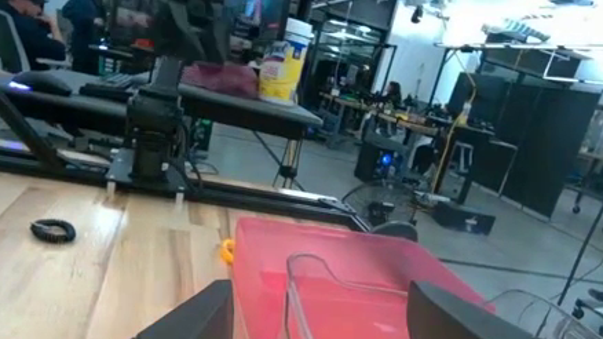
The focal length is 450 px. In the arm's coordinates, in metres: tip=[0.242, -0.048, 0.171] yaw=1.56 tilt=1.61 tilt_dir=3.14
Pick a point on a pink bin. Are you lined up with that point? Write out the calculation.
Pink bin: pixel (355, 317)
Going straight down, the gripper lands: below the image
Error right in the image ≈ 0.092 m
Error up in the image ≈ 0.258 m
Image right, in the arm's axes = (cos(yaw), sin(yaw)) = (cos(1.56), sin(1.56)) = (0.011, 1.000)
Image up, in the arm's axes = (-sin(yaw), cos(yaw)) = (-1.000, 0.011)
Move = error right × image right + error up × image up = 0.092 × (0.011, 1.000) + 0.258 × (-1.000, 0.011) = (-0.257, 0.095) m
Target = tip + move = (0.242, -0.048) + (-0.257, 0.095) = (-0.015, 0.047) m
Length of the move = √((-0.257)² + 0.095²) = 0.274 m
Lined up (within 0.02 m)? 0.274 ≥ 0.02, so no
